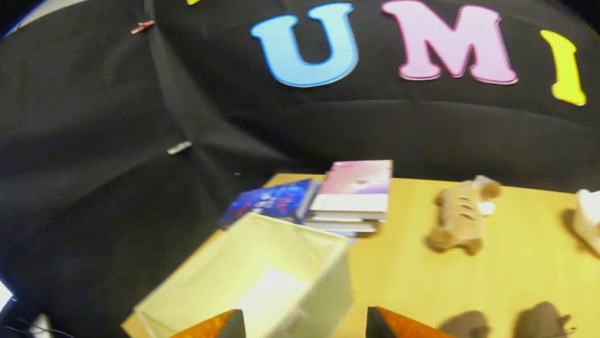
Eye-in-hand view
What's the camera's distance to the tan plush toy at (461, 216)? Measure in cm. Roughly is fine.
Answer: Looks like 42 centimetres.
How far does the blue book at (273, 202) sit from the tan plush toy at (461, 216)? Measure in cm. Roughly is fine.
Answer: 47 centimetres
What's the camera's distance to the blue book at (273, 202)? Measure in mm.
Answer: Depth: 675 millimetres.
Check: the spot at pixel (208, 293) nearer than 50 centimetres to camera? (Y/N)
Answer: Y.
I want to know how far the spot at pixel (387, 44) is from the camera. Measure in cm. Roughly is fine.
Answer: Estimated at 60 centimetres.
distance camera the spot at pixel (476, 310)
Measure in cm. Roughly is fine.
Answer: It's about 26 centimetres away.
